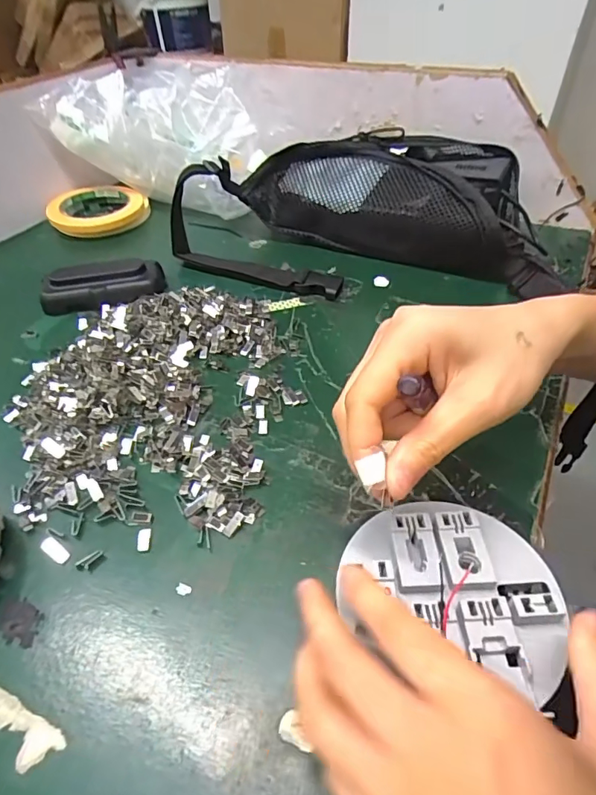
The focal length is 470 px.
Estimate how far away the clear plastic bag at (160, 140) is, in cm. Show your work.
Edges: (40, 97), (265, 156)
Actual size ≈ 26.4 cm
Apparent size = sqrt((265 - 40)^2 + (156 - 97)^2) = 233 px
Depth = focal length * actual size / apparent size = 470 * 26.4 / 233 = 53.3 cm
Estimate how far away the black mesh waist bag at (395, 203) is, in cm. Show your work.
Edges: (169, 220), (533, 225)
Actual size ≈ 34.3 cm
Apparent size = sqrt((533 - 169)^2 + (225 - 220)^2) = 364 px
Depth = focal length * actual size / apparent size = 470 * 34.3 / 364 = 44.3 cm
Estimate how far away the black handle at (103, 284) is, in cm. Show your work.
Edges: (40, 295), (165, 277)
Actual size ≈ 11.5 cm
Apparent size = sqrt((165 - 40)^2 + (295 - 277)^2) = 126 px
Depth = focal length * actual size / apparent size = 470 * 11.5 / 126 = 42.9 cm
